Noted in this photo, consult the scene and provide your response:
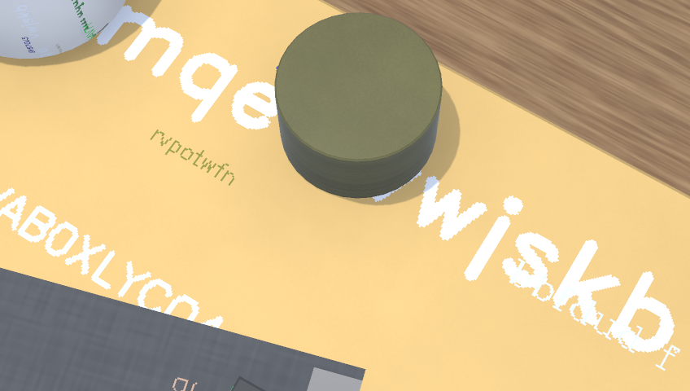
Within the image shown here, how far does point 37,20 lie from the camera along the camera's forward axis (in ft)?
1.399

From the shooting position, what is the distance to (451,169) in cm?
43.6

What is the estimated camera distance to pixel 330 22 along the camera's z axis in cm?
42.2

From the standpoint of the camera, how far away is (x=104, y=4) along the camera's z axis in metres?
0.443

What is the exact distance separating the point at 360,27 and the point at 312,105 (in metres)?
0.035

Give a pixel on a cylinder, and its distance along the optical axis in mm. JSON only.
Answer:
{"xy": [358, 104], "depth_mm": 409}

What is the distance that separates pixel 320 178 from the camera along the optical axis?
1.389 feet

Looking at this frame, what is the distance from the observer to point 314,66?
1.363 ft

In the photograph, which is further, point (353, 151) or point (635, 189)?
point (635, 189)

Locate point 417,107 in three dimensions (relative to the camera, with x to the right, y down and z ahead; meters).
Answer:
(0.024, -0.030, 0.409)

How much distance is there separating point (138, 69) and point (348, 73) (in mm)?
88

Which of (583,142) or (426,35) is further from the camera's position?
(426,35)

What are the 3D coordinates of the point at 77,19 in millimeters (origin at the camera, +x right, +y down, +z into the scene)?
(-97, -64, 436)

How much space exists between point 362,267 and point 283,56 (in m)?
0.079

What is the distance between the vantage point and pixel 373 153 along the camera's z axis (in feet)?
1.320

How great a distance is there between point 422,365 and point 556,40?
98.7 centimetres

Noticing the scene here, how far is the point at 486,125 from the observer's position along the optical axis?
17.43 inches
